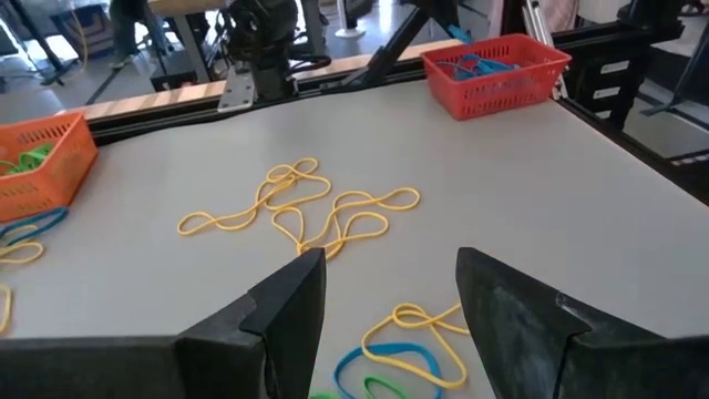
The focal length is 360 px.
Q1. which one closer to gripper, the orange basket at pixel (38, 190) or the red basket at pixel (473, 98)?
A1. Considering the orange basket at pixel (38, 190) and the red basket at pixel (473, 98), the one nearest the gripper tips turns out to be the red basket.

